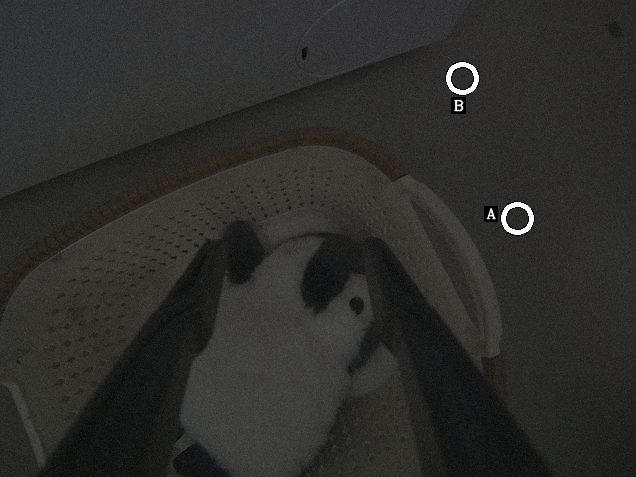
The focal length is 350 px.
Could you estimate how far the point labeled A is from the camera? 36.7 centimetres
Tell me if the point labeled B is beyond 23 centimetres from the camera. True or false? true
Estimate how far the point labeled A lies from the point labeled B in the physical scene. 16.7 centimetres
